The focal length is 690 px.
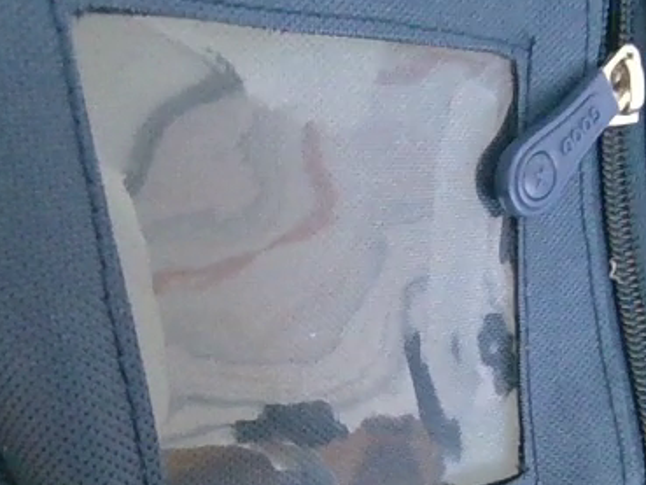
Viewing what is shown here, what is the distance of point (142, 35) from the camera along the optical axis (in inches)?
3.28

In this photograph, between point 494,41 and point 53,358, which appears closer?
point 53,358

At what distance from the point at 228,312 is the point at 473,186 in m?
0.049

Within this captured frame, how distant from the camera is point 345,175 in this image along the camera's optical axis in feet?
0.343

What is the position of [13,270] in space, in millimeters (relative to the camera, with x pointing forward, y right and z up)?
(71, -34, -3)

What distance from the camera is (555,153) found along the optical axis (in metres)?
0.123

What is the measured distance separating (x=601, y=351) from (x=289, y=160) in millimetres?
77

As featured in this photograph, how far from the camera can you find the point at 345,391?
0.105m

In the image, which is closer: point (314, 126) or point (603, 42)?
point (314, 126)

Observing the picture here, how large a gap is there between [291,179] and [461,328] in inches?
1.65

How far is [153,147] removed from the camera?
86 mm

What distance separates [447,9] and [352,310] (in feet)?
0.162

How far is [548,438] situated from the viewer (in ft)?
0.421

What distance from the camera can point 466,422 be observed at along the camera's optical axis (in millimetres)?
120

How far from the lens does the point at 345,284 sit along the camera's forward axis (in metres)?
0.105

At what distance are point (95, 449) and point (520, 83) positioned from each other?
92mm

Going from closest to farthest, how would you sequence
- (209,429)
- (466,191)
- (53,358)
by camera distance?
1. (53,358)
2. (209,429)
3. (466,191)

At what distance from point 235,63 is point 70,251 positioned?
1.37 inches

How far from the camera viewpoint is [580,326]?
13.3 centimetres

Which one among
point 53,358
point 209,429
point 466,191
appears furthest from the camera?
point 466,191

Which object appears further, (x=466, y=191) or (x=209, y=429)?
(x=466, y=191)

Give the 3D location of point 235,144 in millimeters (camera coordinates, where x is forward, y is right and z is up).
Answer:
(93, -12, 13)

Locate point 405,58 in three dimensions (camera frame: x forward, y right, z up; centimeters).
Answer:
(11.0, 1.2, 2.8)
